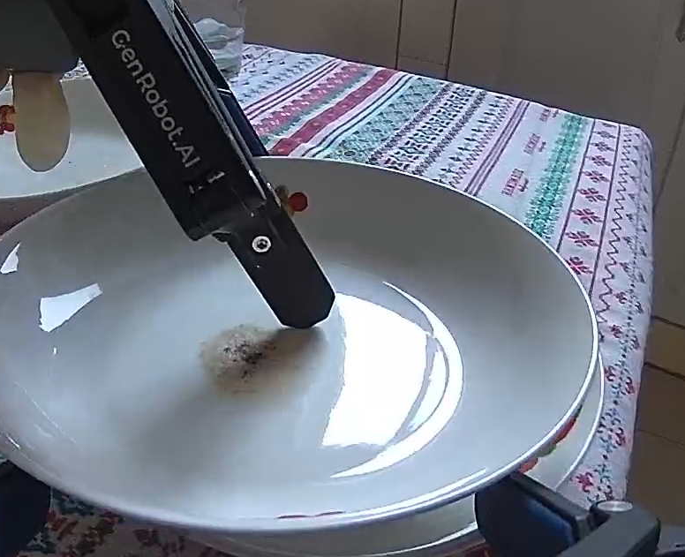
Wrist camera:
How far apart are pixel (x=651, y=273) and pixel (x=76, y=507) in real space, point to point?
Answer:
29.1 cm
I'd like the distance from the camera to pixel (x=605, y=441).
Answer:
22.1 cm
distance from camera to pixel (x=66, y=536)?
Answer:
17.2 cm
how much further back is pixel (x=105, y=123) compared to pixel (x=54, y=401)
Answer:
26.5 cm
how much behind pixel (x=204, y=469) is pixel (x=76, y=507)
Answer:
4.5 cm
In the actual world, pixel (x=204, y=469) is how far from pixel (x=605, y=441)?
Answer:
15.3 cm
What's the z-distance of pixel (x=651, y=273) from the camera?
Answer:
32.1 cm
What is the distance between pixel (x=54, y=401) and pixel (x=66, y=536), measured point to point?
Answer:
6.0 cm
